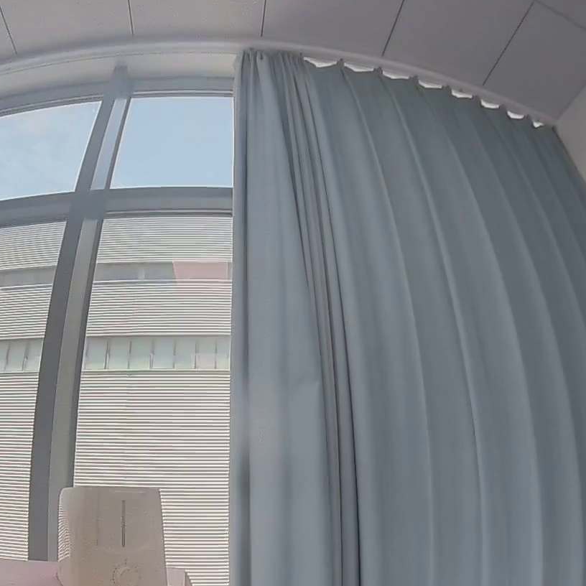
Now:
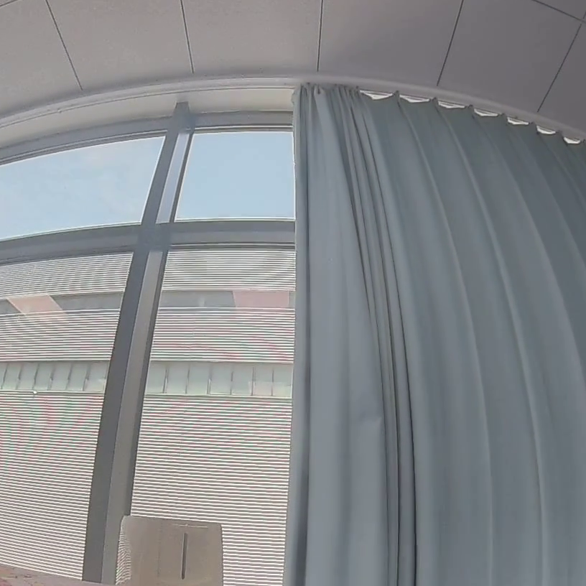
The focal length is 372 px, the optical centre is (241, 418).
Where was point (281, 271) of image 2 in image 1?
[218, 240]
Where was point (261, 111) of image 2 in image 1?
[202, 76]
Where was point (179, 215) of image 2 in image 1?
[115, 182]
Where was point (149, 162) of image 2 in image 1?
[84, 128]
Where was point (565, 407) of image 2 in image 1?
[500, 372]
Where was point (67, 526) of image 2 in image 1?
[8, 510]
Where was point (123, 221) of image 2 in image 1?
[57, 190]
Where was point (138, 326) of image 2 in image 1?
[73, 298]
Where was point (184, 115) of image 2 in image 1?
[122, 80]
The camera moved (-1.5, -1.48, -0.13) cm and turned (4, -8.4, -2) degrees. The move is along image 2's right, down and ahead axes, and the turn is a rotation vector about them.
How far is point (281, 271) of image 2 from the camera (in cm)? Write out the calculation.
Same point in image 1: (218, 240)
Lens distortion: too large to triangulate
Estimated depth ~ 130.1 cm
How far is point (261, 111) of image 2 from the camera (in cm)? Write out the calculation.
Same point in image 1: (202, 76)
Lens distortion: too large to triangulate
Estimated depth ~ 159.2 cm
